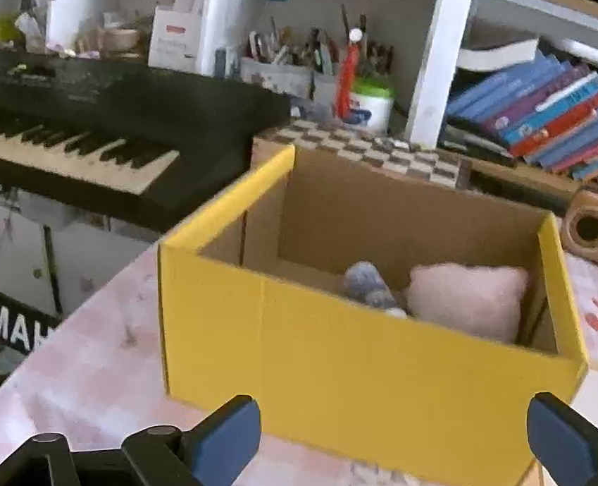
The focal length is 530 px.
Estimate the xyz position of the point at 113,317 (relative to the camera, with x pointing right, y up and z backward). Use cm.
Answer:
(-15.1, -5.7, -40.2)

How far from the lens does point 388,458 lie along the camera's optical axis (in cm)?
29.5

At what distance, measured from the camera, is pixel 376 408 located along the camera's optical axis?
0.279 meters

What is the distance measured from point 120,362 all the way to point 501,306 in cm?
28.4

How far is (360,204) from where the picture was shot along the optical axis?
0.457 m

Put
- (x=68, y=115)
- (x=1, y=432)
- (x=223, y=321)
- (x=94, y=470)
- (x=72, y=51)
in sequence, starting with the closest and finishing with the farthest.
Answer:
(x=94, y=470) → (x=223, y=321) → (x=1, y=432) → (x=68, y=115) → (x=72, y=51)

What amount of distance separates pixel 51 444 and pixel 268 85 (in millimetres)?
906

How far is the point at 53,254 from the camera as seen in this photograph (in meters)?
1.211

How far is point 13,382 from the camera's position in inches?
13.05

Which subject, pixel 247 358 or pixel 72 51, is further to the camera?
pixel 72 51

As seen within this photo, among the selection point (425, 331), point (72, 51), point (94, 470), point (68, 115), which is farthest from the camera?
point (72, 51)

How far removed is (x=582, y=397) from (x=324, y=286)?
24.8 centimetres

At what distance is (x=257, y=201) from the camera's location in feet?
1.316

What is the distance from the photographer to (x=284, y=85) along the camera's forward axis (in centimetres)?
93.3

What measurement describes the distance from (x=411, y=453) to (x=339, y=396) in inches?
2.30

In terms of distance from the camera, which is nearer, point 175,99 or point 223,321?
point 223,321

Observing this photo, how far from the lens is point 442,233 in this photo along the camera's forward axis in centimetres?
44.0

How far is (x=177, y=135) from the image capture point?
2.276 ft

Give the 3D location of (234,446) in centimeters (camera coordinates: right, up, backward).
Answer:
(-1.6, -4.7, -11.8)

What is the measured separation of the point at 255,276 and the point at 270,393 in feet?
0.255

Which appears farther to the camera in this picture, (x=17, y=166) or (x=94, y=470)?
(x=17, y=166)

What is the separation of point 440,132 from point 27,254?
102.2cm

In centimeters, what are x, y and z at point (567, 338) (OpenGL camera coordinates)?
(14.7, -5.3, -26.1)
